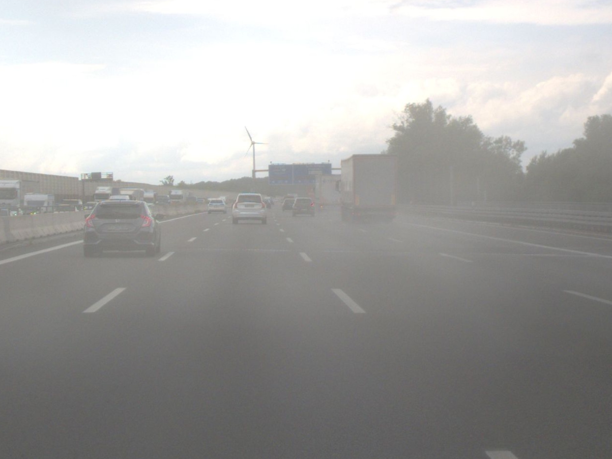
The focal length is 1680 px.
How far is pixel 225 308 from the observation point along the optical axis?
76.3ft

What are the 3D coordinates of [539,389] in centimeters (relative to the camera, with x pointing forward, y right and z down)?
(1374, 190, 129)

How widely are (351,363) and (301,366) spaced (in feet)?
1.84

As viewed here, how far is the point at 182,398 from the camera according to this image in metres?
13.1

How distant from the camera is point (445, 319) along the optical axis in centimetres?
2125

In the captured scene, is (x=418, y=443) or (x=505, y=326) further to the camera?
(x=505, y=326)

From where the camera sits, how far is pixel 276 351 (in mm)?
17067

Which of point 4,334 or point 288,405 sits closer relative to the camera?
point 288,405

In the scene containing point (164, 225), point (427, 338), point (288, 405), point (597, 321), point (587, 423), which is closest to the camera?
point (587, 423)

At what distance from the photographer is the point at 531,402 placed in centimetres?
1281

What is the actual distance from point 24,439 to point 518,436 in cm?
318

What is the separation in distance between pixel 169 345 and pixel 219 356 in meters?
1.46

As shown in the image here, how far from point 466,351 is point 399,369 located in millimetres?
1918

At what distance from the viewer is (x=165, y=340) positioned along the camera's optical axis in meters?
17.9

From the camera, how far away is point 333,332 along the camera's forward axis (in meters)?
19.3

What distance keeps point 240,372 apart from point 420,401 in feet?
8.50

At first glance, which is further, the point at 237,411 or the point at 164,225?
the point at 164,225

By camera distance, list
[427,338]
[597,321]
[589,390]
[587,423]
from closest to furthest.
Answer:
[587,423], [589,390], [427,338], [597,321]

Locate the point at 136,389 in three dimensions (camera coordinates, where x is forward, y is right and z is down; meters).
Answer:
(13.52, -1.36, 1.28)

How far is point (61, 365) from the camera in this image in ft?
50.7

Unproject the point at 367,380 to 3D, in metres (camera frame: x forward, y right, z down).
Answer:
(14.26, 0.52, 1.27)

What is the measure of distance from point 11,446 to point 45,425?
70cm

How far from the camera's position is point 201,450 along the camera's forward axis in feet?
34.1
